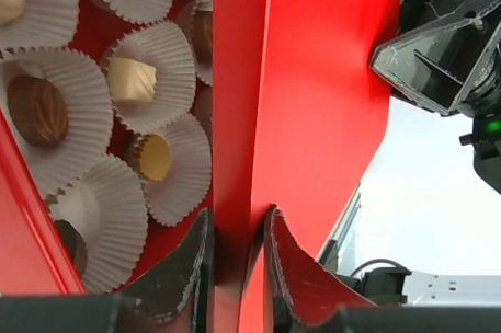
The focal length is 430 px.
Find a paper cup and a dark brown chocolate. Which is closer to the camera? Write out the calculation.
Paper cup: at (70, 69), depth ≈ 20.9 cm
Dark brown chocolate: at (202, 27), depth ≈ 32.1 cm
Depths: 20.9 < 32.1
Closer: paper cup
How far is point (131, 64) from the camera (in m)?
0.25
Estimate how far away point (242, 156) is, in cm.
11.6
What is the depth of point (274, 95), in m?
0.13
